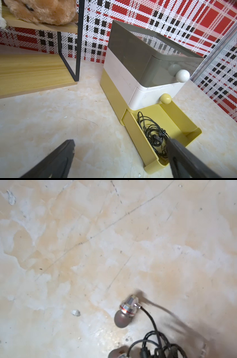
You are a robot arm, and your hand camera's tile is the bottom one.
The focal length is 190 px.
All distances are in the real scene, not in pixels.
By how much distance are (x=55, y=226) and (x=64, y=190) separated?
0.030 metres

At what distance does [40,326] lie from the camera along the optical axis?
178 millimetres

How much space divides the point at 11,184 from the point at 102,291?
141 mm

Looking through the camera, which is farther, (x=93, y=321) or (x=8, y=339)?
(x=8, y=339)

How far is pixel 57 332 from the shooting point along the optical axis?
16.8 centimetres

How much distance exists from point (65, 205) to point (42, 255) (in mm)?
45

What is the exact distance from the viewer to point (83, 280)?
0.539 ft

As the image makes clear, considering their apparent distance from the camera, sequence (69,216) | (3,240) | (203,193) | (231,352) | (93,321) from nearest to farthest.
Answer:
(231,352), (203,193), (93,321), (69,216), (3,240)

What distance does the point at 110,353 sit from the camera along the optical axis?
0.451 ft

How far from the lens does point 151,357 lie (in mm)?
112

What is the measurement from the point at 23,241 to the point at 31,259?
0.019 m

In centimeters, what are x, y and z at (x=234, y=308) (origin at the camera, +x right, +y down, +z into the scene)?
(7.3, 2.3, 10.6)

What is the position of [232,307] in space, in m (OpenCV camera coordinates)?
(0.072, 0.022, 0.107)

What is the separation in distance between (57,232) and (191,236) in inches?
4.54

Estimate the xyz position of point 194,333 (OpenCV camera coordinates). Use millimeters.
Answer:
(50, 39, 115)

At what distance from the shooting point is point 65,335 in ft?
0.538

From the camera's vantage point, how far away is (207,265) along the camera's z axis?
0.390 feet

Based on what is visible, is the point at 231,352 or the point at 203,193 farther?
the point at 203,193

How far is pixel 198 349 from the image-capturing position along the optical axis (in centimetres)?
11.2

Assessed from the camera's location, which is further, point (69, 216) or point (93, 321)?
point (69, 216)

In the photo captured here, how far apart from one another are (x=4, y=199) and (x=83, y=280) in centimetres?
12.0

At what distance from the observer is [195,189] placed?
132mm

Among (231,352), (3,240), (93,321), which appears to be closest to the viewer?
(231,352)
